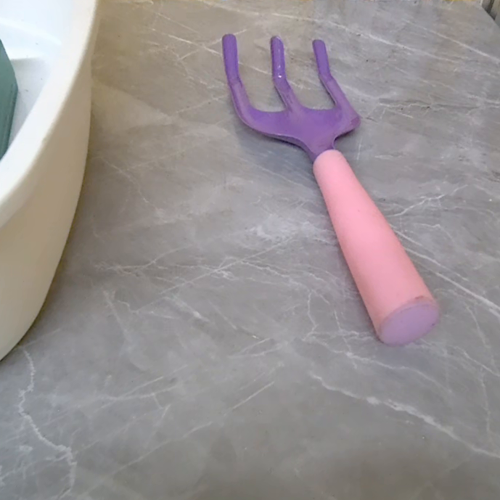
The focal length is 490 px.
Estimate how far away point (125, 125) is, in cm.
28.6
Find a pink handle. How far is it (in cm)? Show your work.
Pixel: (398, 302)
Opposite edges: (345, 258), (394, 233)
Size in the image = sqrt((394 - 345)^2 + (258 - 233)^2) = 55 px
Actual size: about 2.3 cm
Distance from the camera = focal length * actual size / size in the image = 490 * 2.3 / 55 = 20.5 cm
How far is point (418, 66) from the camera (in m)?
0.355
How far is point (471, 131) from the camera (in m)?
0.309
